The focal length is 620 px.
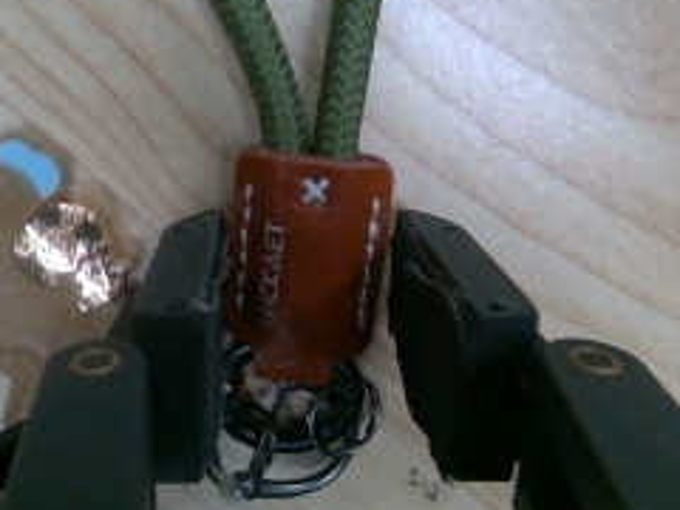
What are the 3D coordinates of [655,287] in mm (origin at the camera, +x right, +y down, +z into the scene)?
(58, 6, 122)

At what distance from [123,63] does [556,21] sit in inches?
2.71

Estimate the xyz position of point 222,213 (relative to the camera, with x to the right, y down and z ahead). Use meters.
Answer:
(-0.020, -0.007, 0.101)

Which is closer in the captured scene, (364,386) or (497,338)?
(497,338)

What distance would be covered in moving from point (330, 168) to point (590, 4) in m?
0.054

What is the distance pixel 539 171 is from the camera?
11.0cm

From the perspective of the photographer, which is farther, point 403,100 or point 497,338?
point 403,100

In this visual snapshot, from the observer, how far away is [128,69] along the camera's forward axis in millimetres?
92

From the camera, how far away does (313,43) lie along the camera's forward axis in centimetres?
8.8

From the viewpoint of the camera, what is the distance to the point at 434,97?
0.102 m

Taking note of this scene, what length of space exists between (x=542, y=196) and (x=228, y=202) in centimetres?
5.4

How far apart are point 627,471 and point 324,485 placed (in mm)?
71

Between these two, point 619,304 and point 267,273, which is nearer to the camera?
point 267,273

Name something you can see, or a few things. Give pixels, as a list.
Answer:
- olive-green cord keychain (361, 4)

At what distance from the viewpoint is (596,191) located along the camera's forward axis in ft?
0.370

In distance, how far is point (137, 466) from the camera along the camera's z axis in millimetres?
54

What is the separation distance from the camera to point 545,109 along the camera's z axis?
0.348ft

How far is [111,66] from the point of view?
91 millimetres
